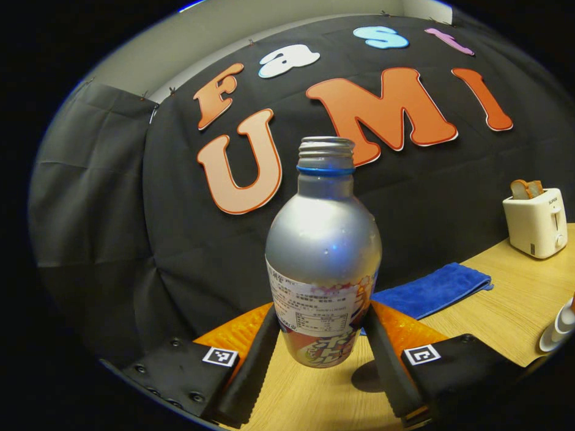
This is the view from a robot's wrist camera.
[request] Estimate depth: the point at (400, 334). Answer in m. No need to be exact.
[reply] 0.07 metres.
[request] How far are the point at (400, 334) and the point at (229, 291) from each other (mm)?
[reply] 565 millimetres.
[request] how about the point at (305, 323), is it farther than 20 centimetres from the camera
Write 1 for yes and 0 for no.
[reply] 0
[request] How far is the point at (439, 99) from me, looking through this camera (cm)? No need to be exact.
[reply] 32 centimetres.
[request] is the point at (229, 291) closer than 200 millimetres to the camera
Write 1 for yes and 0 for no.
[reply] 0
